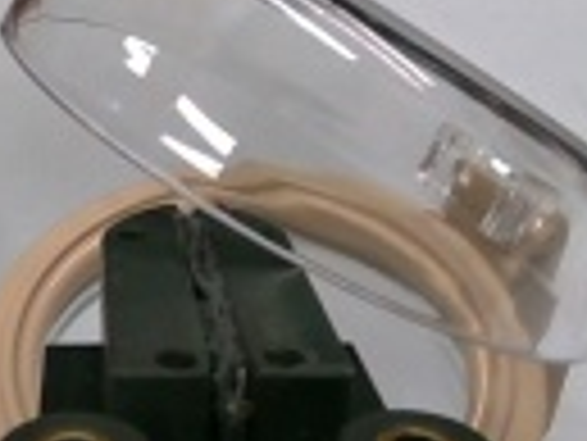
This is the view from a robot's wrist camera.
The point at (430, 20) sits 15 in from the camera.
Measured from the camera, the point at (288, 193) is 4 in away.
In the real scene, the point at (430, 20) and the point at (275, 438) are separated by 12 in, point to point.
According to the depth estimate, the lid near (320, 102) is 4 in from the camera.
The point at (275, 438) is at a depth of 3 in.
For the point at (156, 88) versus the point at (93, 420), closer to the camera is the point at (93, 420).
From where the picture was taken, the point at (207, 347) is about 3 in away.
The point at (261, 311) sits 3 in from the camera.
